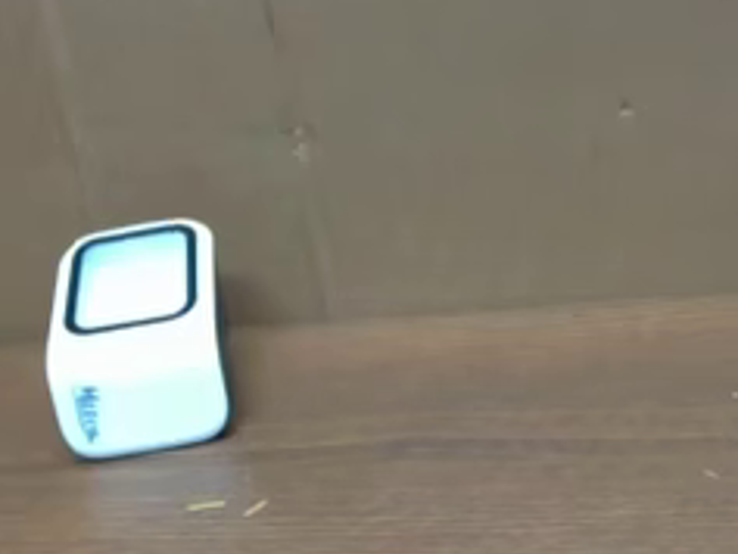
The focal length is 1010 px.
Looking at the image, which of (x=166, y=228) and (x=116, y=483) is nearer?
(x=116, y=483)

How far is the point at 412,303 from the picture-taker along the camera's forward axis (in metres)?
0.652

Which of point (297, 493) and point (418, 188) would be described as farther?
point (418, 188)

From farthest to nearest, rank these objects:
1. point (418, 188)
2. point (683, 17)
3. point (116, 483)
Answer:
point (418, 188) → point (683, 17) → point (116, 483)

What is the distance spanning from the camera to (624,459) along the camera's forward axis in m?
0.464

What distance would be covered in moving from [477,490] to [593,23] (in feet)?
0.894

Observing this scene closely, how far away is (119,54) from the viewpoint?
623 mm

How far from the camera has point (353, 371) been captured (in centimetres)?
59.2

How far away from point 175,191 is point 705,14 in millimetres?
331

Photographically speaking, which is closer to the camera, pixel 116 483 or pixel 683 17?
pixel 116 483

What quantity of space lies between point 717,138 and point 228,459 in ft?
1.072

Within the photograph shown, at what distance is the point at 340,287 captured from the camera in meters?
0.658

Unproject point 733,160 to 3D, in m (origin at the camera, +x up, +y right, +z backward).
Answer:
(0.066, 0.208, -0.583)

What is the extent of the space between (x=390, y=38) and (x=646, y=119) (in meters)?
0.153

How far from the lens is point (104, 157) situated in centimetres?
65.2

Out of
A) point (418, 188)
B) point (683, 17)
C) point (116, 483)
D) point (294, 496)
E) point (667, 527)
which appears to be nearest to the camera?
point (667, 527)

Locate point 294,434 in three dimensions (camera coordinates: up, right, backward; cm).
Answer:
(-8.3, -3.9, -52.9)

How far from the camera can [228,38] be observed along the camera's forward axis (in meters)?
0.608

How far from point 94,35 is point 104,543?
317 millimetres

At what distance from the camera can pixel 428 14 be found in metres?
0.582

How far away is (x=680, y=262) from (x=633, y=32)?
0.459 ft

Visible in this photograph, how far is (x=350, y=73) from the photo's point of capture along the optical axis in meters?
0.603

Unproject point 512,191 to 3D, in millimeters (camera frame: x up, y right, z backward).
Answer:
(50, 86, -613)
